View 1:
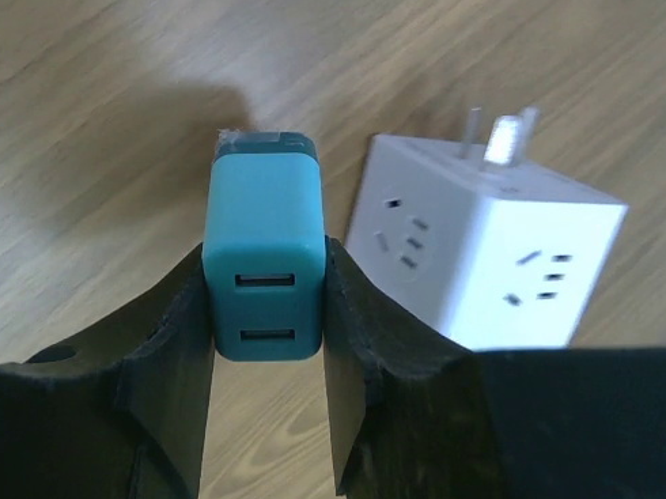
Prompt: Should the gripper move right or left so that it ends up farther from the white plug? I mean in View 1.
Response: left

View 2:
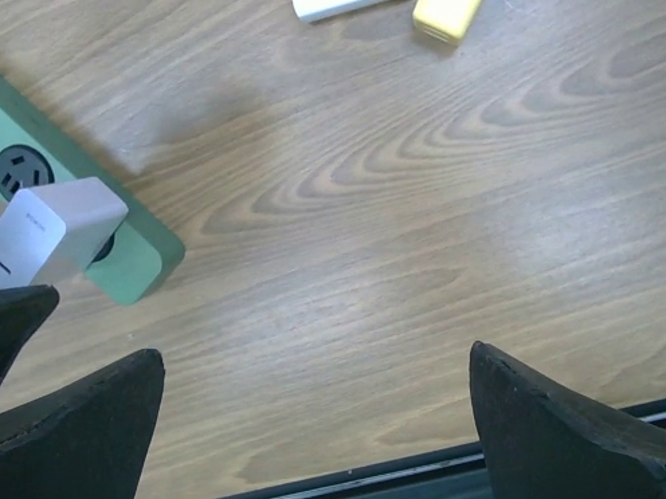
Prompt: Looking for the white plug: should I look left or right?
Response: left

